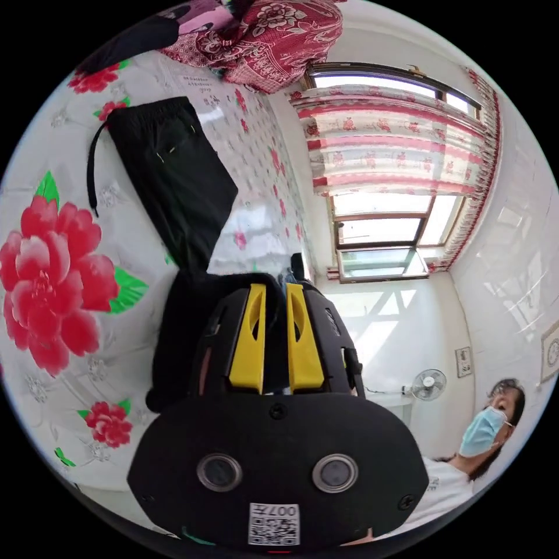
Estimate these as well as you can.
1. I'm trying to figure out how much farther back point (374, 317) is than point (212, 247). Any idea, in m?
1.90
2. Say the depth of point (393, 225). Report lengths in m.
2.06
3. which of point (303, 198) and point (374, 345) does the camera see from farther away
point (374, 345)
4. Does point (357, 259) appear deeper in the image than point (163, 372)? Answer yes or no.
Yes
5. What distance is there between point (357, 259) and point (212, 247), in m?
2.73
